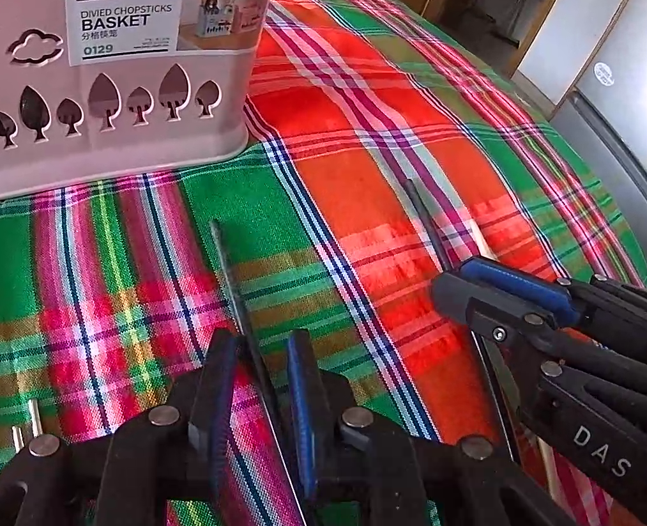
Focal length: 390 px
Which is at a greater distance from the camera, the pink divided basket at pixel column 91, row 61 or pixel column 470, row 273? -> pixel column 470, row 273
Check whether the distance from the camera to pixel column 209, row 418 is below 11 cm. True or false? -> true
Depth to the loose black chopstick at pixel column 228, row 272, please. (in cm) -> 13.9 cm
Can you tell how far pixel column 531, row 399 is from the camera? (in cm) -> 10.1 cm
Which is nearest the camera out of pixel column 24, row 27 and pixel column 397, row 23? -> pixel column 24, row 27
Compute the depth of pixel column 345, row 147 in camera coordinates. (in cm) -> 19.7 cm
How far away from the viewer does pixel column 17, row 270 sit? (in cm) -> 11.1 cm
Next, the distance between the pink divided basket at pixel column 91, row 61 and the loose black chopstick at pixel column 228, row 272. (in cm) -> 9.1 cm
